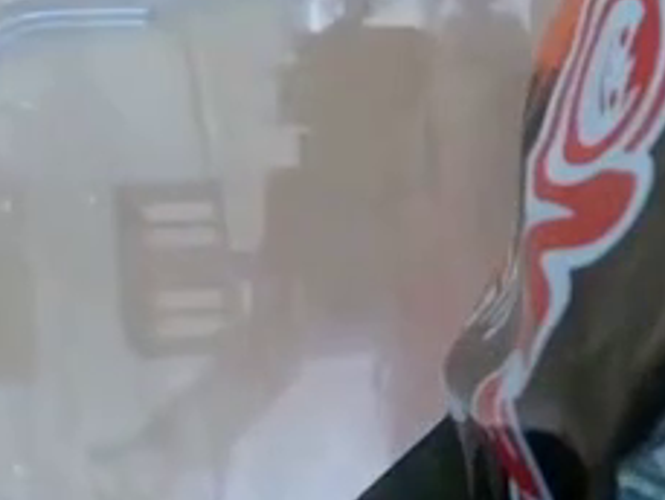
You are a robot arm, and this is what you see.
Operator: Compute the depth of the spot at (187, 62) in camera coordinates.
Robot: 16.6 centimetres.
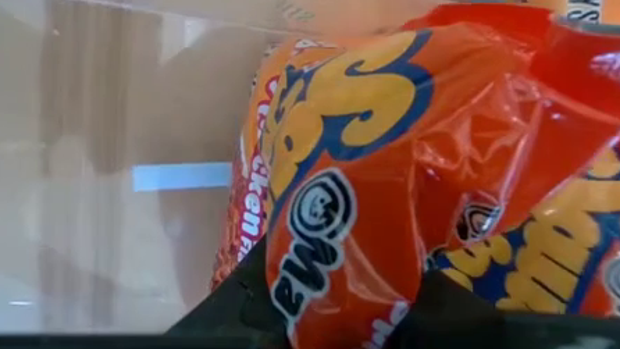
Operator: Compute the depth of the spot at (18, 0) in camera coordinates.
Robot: 12.1 centimetres.
